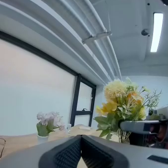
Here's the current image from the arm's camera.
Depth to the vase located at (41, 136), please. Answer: Roughly 25.3 centimetres.
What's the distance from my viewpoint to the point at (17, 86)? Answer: Roughly 74.3 centimetres.
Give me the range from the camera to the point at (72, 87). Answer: Roughly 162.9 centimetres.
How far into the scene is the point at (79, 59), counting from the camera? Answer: Roughly 130.4 centimetres.
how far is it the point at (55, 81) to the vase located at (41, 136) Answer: Roughly 109.5 centimetres.
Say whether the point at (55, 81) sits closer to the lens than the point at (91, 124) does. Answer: Yes.
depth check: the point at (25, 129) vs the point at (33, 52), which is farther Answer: The point at (33, 52).
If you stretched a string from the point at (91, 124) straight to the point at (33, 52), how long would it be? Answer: Roughly 235.5 centimetres.
